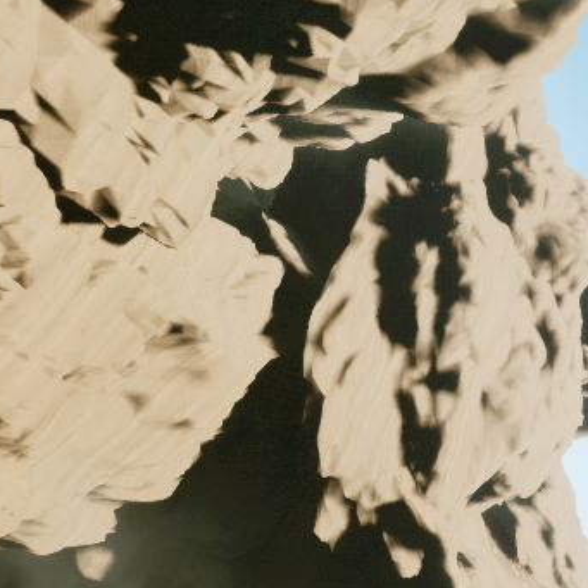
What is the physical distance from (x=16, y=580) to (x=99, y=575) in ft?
16.6

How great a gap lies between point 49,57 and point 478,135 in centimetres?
3413

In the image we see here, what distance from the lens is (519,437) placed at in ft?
114

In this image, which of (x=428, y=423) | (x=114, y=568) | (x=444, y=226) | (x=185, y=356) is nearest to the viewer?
(x=185, y=356)

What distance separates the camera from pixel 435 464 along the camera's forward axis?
31.4 meters

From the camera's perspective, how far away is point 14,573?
28625 millimetres

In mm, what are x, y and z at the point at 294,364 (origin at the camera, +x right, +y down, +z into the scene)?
(109, 4127, 30898)

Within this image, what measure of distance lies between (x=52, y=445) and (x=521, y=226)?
35.7 meters

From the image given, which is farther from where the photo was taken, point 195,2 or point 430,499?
point 430,499

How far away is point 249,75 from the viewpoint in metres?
18.2

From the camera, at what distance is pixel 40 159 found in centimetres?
1646

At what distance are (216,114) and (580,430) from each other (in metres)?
66.3

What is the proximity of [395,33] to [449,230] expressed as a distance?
20.3m

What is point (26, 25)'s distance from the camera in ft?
54.0

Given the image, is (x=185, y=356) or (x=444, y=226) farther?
(x=444, y=226)

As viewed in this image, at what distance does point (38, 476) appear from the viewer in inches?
879

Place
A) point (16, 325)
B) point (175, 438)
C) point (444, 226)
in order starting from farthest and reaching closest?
point (444, 226), point (175, 438), point (16, 325)

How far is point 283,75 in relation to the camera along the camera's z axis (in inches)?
735

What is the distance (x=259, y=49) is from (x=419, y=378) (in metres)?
21.9

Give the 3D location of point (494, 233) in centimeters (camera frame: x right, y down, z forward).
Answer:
(1444, -412, 3930)

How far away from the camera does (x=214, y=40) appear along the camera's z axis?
17.9 metres

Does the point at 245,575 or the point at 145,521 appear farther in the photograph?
the point at 245,575

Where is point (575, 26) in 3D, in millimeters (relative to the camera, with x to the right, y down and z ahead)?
(12059, -11159, 24309)
